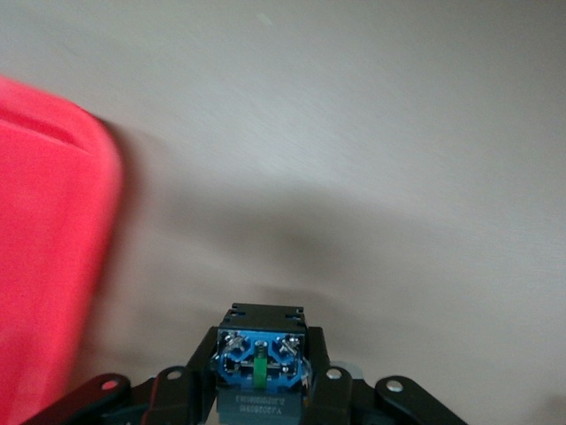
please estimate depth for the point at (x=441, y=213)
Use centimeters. Approx. 20.8 centimeters.
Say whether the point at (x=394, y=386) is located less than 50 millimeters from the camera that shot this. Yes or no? No.
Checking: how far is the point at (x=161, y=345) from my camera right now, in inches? Approx. 8.6 inches.
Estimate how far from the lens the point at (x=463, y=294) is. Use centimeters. Approx. 21.4 centimeters.
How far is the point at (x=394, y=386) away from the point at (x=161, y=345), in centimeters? Approx. 16.2 centimeters.
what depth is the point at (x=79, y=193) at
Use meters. Approx. 0.208 meters.
